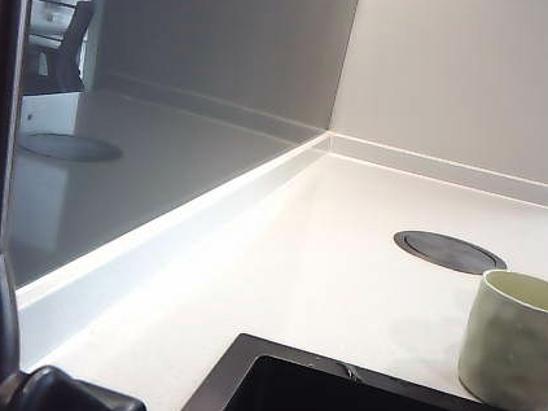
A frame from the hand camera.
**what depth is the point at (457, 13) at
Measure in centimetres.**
125.0 cm

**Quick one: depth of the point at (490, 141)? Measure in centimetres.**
129.5 cm

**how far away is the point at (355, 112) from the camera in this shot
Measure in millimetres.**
1363 mm

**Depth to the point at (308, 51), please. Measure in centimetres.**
102.7 cm

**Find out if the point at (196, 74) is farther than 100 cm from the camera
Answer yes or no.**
no

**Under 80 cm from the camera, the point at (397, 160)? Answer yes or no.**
no

